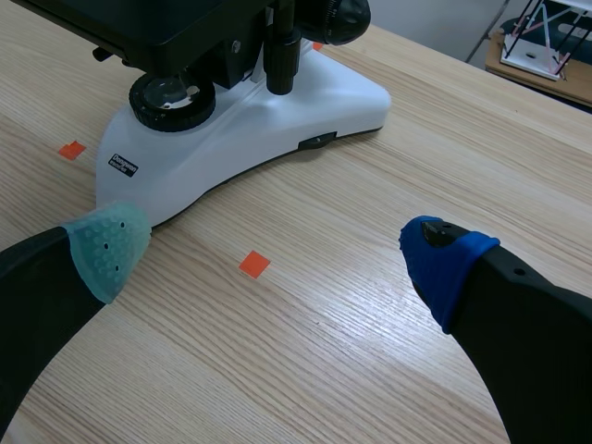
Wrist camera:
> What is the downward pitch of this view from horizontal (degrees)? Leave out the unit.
59
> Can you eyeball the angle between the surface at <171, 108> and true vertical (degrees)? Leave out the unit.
86
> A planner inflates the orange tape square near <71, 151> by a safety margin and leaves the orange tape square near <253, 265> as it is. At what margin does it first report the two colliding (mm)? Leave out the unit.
195
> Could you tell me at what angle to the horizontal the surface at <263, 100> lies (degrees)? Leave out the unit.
26
